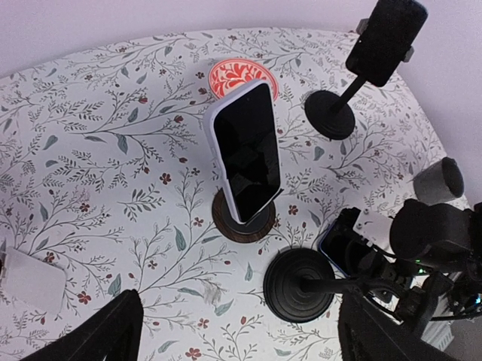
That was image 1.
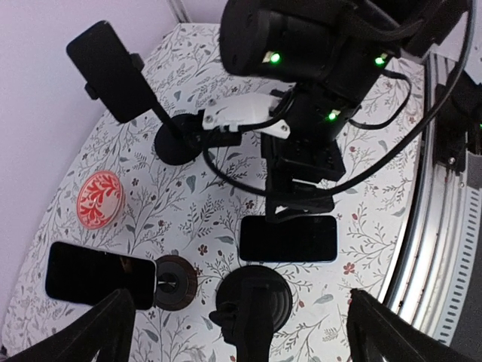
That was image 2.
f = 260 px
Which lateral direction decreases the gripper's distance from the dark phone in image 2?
left
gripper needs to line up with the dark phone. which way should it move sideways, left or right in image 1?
right
